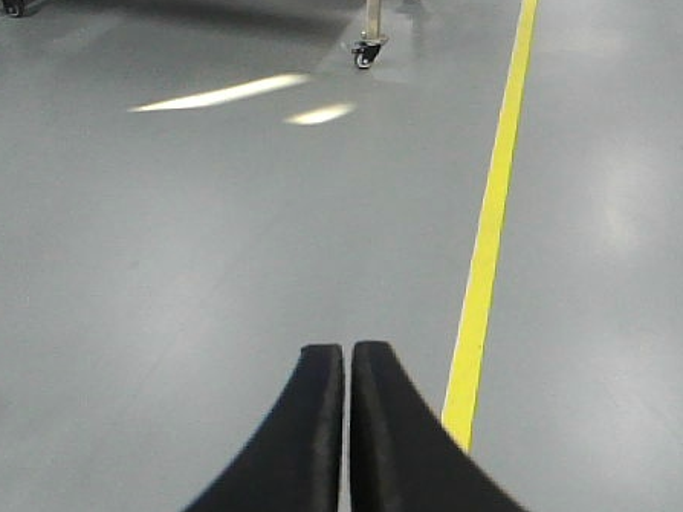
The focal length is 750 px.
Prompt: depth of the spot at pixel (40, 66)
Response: Roughly 252.3 cm.

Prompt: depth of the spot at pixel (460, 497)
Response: Roughly 7.9 cm.

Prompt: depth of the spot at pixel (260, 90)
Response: Roughly 238.2 cm.

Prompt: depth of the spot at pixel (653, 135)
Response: Roughly 217.8 cm.

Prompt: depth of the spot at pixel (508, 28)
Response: Roughly 278.4 cm.

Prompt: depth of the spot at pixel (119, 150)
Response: Roughly 170.5 cm.

